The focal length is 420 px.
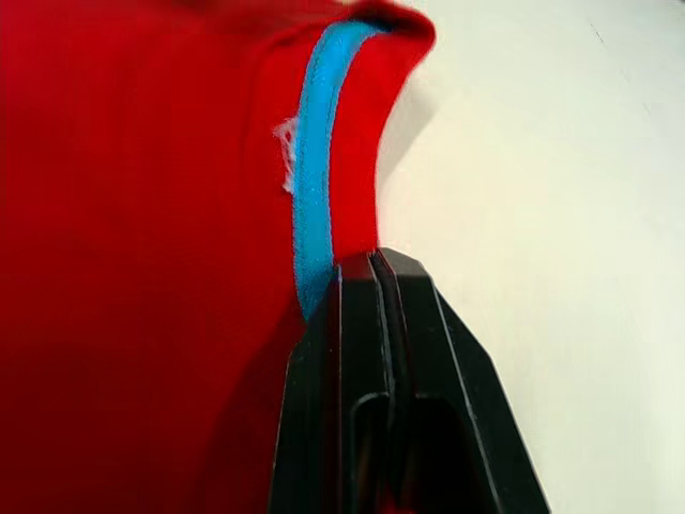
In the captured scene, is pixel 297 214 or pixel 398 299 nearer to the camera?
pixel 398 299

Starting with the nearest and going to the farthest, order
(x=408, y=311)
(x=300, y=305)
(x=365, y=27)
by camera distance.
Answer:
(x=408, y=311) → (x=300, y=305) → (x=365, y=27)

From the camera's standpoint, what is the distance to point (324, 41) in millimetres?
121

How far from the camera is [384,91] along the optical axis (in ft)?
0.413

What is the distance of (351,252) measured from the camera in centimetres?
9.9

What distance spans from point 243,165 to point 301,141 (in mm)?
16

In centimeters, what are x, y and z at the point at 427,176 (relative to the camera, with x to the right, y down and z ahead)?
(2.5, -2.3, 12.4)

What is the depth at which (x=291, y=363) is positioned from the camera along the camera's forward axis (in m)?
0.065

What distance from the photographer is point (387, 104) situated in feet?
0.411

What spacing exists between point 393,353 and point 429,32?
0.417 ft

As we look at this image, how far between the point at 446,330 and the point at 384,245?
3.7 centimetres

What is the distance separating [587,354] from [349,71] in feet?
0.351

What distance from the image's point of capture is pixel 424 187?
4.76 inches

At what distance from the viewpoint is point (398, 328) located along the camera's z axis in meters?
0.065

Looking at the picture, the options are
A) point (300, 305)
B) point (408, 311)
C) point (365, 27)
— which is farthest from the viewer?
point (365, 27)

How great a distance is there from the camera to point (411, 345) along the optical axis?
62 mm

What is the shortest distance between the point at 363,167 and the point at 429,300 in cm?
5.3

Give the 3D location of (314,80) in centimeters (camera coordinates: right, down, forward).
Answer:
(-0.8, -4.7, 11.5)

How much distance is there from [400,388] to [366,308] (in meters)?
0.014

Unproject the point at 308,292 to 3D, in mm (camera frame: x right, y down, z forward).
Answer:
(-8, 9, 94)

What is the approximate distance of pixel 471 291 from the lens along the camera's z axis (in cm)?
11.4

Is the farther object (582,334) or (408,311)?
(582,334)

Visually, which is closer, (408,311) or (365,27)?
(408,311)
